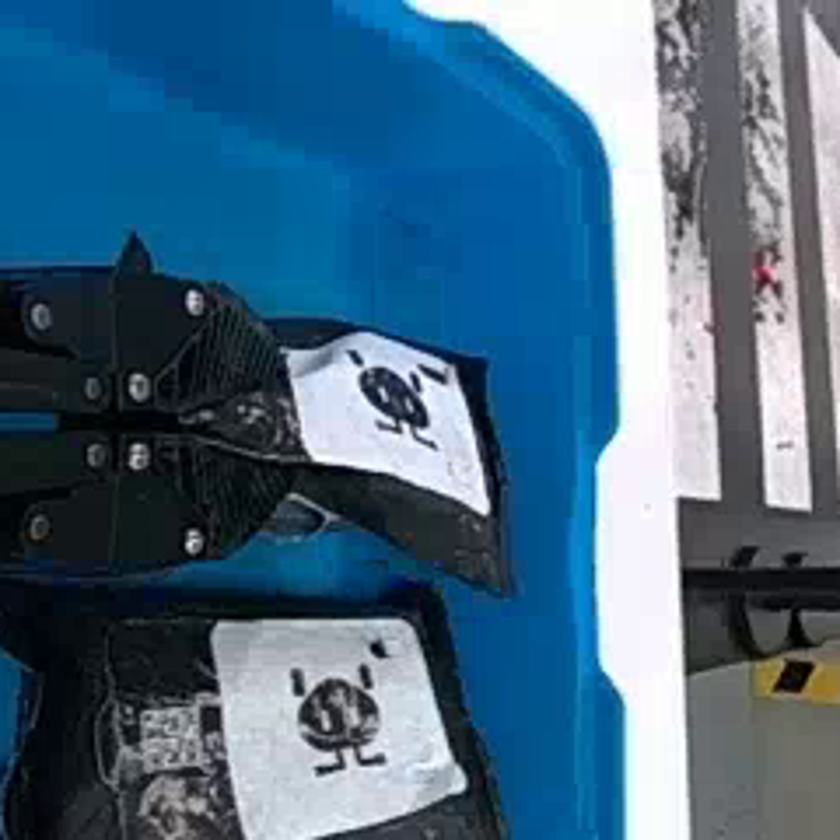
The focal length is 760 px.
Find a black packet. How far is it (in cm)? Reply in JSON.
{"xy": [120, 775], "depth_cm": 15.7}
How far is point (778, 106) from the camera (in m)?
2.936
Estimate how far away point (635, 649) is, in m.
0.397
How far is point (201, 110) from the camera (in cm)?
23.5
